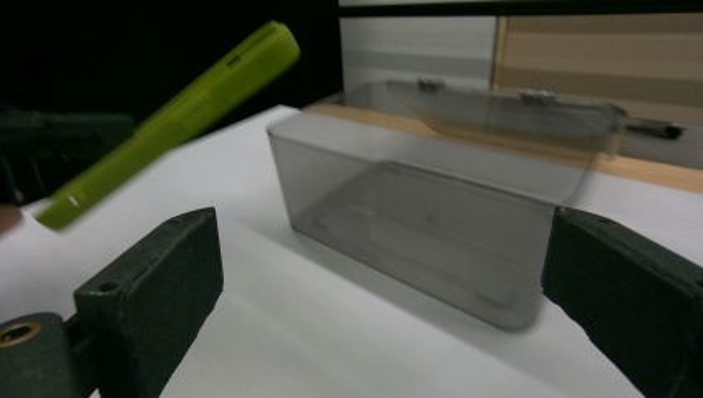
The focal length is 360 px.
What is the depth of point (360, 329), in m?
0.240
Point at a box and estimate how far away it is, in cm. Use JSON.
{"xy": [431, 224], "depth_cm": 22.1}
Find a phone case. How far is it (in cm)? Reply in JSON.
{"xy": [178, 111], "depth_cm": 15.5}
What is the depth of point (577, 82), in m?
1.233
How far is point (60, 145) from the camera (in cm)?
21.0
